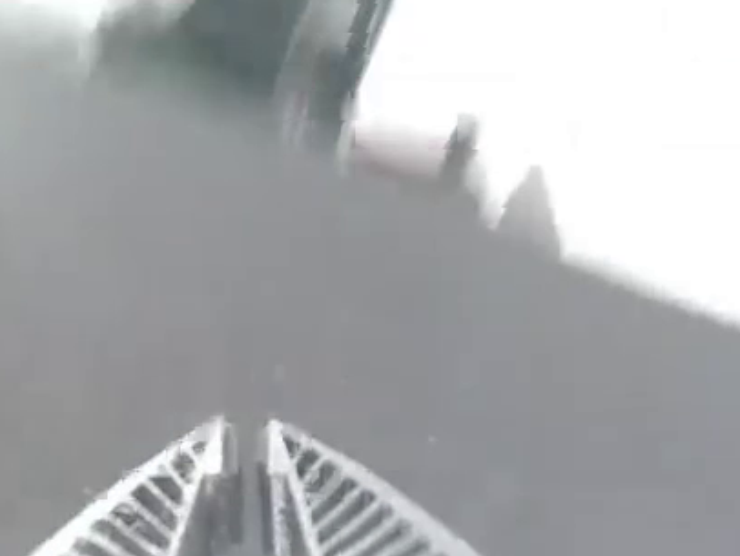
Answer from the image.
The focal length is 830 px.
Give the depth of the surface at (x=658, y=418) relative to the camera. The surface at (x=658, y=418) has a depth from the camera of 437 millimeters.
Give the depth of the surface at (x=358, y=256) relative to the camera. The surface at (x=358, y=256) has a depth from the camera of 433 millimeters.
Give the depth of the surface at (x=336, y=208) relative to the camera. The surface at (x=336, y=208) has a depth from the camera of 455 millimeters.
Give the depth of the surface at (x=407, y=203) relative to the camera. The surface at (x=407, y=203) has a depth from the camera of 486 millimeters.
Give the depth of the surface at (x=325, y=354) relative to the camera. The surface at (x=325, y=354) has a depth from the camera of 372 millimeters.
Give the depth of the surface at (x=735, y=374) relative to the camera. The surface at (x=735, y=374) has a depth from the camera of 493 millimeters.
